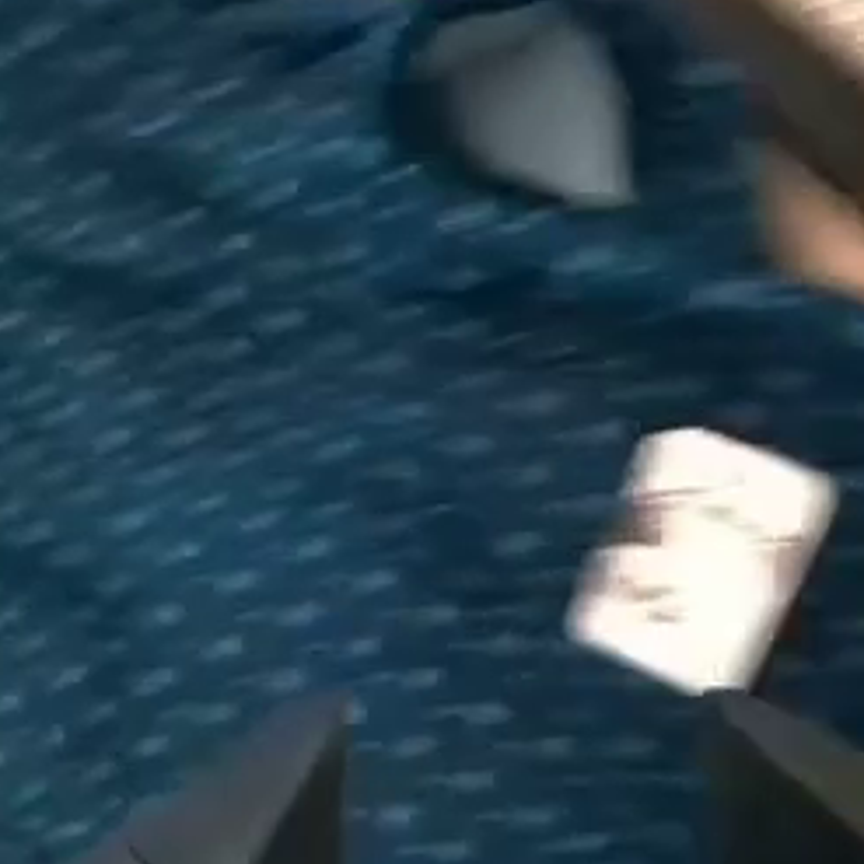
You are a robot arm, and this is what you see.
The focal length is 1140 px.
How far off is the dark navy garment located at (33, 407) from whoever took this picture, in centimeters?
30.8 cm
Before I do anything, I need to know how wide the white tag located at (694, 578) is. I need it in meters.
0.039 m
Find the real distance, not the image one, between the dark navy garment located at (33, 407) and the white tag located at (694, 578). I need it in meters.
0.183 m
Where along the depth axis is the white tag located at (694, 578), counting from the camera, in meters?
0.232 m
